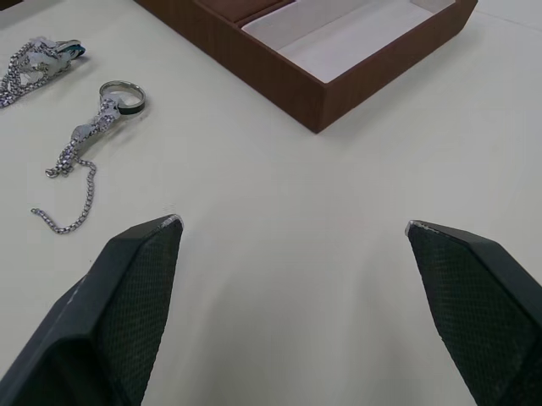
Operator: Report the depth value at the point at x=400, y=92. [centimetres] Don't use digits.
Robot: eighteen centimetres
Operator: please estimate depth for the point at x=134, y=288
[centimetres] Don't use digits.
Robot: seven centimetres
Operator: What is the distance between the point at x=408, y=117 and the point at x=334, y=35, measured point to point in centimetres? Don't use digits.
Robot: eight centimetres
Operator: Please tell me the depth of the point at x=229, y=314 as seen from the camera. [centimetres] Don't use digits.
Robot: eleven centimetres
